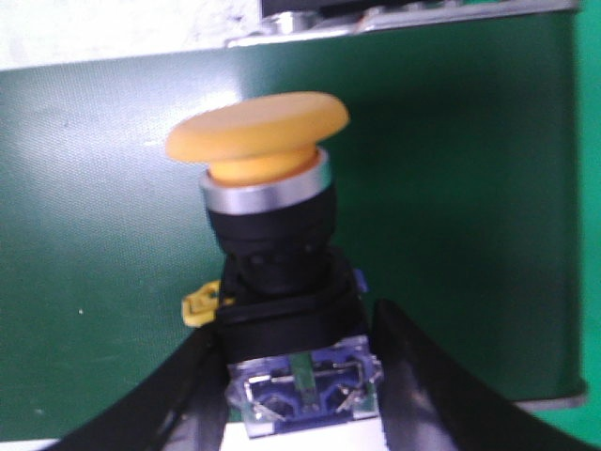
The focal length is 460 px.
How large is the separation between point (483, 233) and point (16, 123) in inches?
6.94

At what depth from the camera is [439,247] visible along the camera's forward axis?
0.580 feet

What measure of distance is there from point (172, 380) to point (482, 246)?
5.28 inches

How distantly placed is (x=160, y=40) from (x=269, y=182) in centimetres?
10.6

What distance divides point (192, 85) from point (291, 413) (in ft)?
0.377

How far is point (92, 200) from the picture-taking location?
0.174 meters

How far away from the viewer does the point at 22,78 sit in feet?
0.543

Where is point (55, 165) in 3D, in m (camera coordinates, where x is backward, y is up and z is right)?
(-0.171, 0.018, -0.089)

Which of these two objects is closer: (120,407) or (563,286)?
(120,407)

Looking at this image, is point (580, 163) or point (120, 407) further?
point (580, 163)

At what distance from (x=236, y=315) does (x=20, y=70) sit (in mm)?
130

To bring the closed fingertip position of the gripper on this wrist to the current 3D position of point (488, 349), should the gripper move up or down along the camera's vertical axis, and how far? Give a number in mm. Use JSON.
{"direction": "down", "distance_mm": 21}

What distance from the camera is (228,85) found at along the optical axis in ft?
0.544

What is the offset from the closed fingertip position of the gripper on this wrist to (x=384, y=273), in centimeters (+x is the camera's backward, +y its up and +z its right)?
(-6.2, 0.9, 3.1)

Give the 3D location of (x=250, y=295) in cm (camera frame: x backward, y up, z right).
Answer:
(-10.1, -1.8, -1.0)

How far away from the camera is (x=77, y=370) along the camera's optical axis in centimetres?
18.6

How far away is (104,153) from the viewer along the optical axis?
0.170 meters

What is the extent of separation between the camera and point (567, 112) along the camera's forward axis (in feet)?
0.553

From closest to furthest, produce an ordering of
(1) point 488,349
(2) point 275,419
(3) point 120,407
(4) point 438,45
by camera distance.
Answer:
(3) point 120,407 < (2) point 275,419 < (4) point 438,45 < (1) point 488,349

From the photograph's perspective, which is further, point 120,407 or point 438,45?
point 438,45

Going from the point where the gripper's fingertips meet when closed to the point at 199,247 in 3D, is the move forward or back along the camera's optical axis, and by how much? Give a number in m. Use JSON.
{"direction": "forward", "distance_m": 0.061}

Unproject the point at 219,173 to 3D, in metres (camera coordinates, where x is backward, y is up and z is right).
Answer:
(-0.091, 0.008, -0.015)

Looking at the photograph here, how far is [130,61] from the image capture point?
16.5cm

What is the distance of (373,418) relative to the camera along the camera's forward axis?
10.8cm

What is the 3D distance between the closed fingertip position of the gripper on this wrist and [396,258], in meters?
0.072

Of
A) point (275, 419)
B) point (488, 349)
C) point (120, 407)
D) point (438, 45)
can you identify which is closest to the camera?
point (120, 407)

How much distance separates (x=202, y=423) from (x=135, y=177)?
4.39 inches
